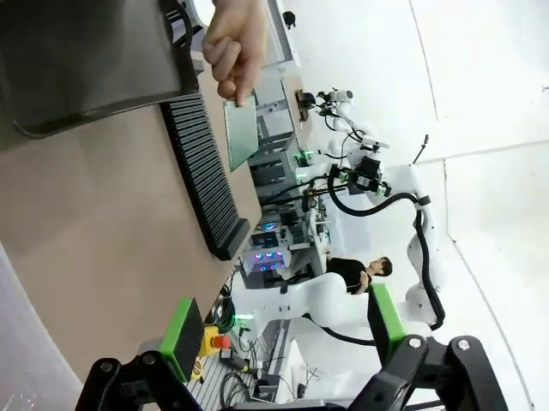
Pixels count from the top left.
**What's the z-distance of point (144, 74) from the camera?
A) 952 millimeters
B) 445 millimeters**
B

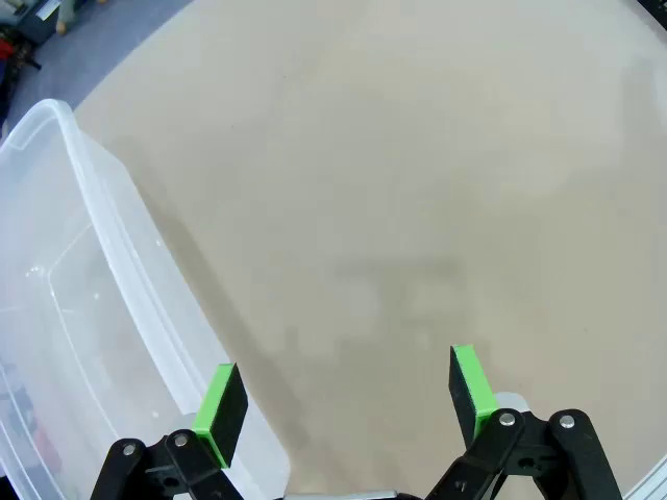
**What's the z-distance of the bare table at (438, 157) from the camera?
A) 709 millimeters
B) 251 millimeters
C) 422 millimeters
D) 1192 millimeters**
B

